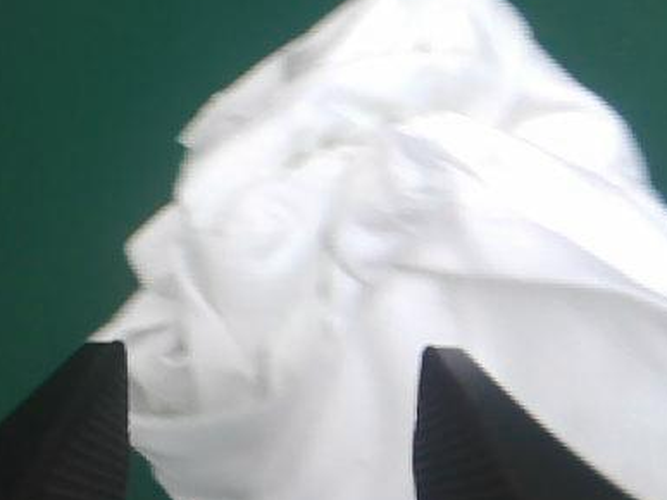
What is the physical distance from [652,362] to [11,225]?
0.234 metres

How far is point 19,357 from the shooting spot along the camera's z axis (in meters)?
0.308

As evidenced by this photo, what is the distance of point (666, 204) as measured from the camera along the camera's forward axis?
230 mm

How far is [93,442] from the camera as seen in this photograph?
10.1 cm

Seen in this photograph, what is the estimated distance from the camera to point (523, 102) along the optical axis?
0.247 meters

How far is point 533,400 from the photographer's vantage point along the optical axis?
0.728 feet

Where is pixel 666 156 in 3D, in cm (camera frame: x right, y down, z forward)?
(8.7, -2.5, 23.3)

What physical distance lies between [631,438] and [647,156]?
0.074 meters

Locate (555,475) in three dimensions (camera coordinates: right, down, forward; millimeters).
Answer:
(22, 22, 89)

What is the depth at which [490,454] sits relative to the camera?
93 mm

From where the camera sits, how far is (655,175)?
233mm

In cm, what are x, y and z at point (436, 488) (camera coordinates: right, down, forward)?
(1.3, 3.0, 11.2)

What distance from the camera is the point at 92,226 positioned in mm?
310

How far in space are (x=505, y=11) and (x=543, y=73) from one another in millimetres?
25

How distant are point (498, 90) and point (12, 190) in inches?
7.73

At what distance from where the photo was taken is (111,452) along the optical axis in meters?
0.110
